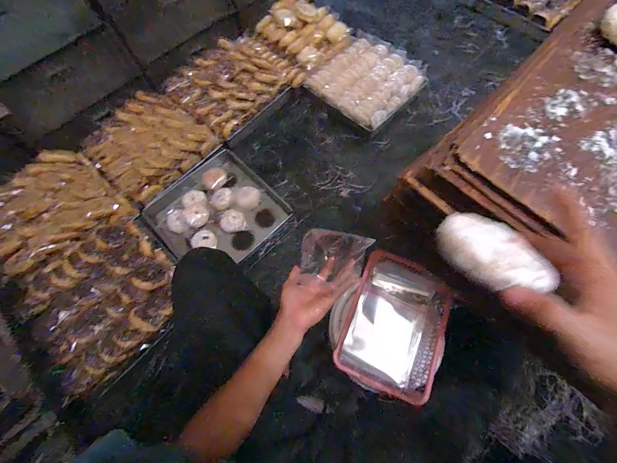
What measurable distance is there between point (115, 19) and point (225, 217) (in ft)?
2.787

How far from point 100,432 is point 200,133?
100.0cm

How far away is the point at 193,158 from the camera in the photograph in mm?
1066

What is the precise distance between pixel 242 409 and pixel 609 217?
1.601 ft

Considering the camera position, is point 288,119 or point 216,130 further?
point 288,119

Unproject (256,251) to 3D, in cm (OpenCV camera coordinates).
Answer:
(-18.7, 7.2, 98.2)

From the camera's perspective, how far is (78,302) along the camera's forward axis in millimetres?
813

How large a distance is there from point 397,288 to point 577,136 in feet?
1.415

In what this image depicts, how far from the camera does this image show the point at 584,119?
0.335 meters

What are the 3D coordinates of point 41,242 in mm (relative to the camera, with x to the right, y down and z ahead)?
(-892, 36, 906)

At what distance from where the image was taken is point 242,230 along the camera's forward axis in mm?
1026

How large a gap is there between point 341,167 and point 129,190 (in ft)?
2.686

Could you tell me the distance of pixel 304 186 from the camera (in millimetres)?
1099

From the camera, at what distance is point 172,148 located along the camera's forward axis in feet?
3.295

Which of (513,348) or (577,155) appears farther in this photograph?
(513,348)

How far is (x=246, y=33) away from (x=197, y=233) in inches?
40.03

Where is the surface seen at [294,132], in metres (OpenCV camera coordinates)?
(-0.062, -0.445, 1.224)

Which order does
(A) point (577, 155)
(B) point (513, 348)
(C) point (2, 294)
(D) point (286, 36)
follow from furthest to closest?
(D) point (286, 36)
(C) point (2, 294)
(B) point (513, 348)
(A) point (577, 155)

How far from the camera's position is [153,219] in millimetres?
1058

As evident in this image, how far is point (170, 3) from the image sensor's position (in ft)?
3.629

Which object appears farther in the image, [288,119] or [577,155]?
[288,119]

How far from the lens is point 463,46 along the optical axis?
4.626ft

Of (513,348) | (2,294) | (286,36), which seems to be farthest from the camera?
(286,36)
